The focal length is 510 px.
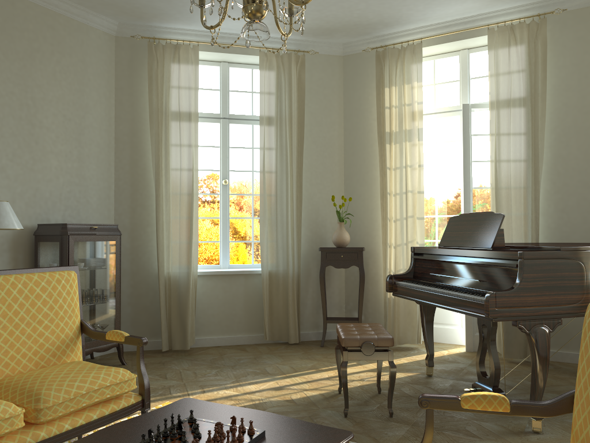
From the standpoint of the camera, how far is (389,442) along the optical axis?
312cm

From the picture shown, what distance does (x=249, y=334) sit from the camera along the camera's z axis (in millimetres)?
5974

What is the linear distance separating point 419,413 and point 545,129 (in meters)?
3.23

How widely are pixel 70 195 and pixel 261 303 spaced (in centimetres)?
239

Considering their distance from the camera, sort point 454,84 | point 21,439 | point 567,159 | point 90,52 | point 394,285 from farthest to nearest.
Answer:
1. point 454,84
2. point 90,52
3. point 567,159
4. point 394,285
5. point 21,439

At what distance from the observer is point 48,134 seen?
4.98 meters

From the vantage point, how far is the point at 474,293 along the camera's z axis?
11.6 feet

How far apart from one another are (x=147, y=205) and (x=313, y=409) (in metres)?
3.10

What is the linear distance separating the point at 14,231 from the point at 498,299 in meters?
4.12

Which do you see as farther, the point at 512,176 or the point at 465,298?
the point at 512,176

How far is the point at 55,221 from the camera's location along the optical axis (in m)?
5.02

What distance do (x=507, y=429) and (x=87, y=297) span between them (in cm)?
362

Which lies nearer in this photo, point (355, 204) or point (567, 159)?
point (567, 159)

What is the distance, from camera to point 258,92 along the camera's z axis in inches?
252

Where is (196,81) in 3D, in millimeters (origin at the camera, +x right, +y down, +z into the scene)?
(-1108, -1573, 5729)

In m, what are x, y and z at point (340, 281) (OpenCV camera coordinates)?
(0.55, 0.74, 6.27)

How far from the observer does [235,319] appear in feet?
19.5

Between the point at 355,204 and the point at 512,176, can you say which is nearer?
the point at 512,176

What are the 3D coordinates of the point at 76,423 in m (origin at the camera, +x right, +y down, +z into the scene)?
(-1.02, 0.94, 2.39)

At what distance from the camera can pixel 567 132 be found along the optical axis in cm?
508

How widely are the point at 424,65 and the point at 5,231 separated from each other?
4861 mm

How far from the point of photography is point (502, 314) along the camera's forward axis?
3.15 m

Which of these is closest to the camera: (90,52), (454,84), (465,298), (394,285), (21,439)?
(21,439)
